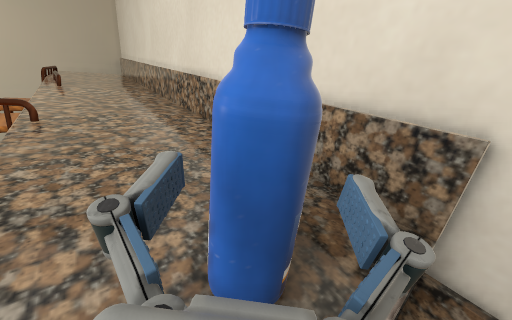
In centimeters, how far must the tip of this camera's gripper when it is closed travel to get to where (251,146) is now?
2.5

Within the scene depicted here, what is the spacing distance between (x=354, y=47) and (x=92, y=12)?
258.3 centimetres

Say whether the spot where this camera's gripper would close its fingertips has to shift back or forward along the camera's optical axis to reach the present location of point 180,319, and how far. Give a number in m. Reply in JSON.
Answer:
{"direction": "back", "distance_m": 0.088}

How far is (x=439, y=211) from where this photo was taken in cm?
32.7

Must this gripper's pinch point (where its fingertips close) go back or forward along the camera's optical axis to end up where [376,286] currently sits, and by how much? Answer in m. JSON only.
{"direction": "back", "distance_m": 0.063}

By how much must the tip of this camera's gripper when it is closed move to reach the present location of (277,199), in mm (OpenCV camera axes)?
(12, 18, 28)

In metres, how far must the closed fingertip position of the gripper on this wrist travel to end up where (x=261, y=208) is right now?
0.039

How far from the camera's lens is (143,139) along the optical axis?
61.5 cm

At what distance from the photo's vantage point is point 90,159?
18.55 inches

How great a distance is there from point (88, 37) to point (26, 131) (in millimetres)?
2065

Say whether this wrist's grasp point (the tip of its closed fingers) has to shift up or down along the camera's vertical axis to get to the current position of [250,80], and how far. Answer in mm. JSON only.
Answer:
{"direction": "up", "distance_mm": 64}

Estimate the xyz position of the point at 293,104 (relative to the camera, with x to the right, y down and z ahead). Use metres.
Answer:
(0.024, -0.035, 0.141)

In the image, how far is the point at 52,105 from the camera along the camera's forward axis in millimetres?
853

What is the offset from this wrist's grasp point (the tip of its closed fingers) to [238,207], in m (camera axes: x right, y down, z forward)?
(-0.017, 0.024, 0.032)

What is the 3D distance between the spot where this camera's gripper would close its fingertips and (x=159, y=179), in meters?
0.058

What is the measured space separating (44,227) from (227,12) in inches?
28.20

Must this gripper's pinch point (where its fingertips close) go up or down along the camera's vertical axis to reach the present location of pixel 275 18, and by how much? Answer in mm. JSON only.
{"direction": "up", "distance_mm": 117}

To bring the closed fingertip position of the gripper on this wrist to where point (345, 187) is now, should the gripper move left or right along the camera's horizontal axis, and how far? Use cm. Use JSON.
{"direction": "right", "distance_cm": 4.8}

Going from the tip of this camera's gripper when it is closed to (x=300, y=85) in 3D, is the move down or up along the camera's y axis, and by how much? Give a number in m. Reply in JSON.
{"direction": "up", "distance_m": 0.061}

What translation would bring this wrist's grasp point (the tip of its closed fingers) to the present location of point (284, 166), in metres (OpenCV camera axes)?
(0.016, -0.007, 0.018)
